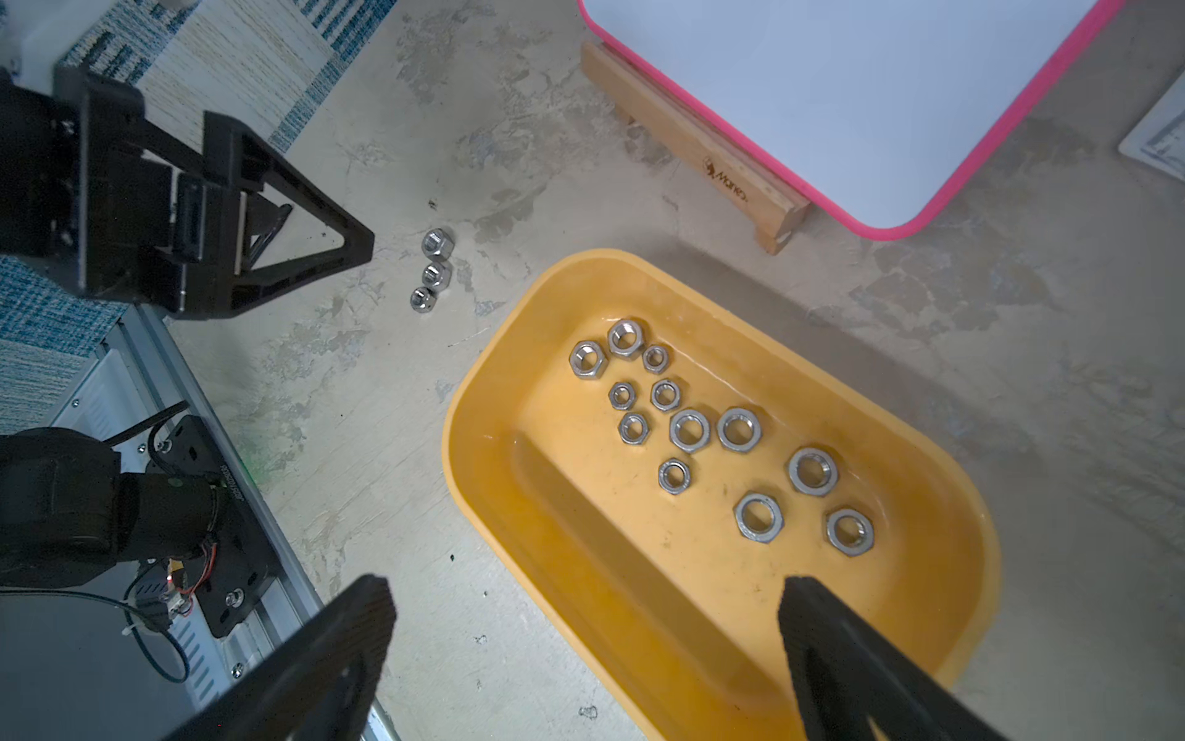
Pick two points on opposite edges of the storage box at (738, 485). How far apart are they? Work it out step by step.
Real size ~ 16.5 cm
Endpoints: (607, 688), (816, 367)
Size in pixels = sqrt((816 - 607)**2 + (688 - 367)**2) = 383 px
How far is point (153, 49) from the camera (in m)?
0.428
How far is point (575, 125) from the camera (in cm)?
36.4
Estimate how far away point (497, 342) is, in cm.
25.0
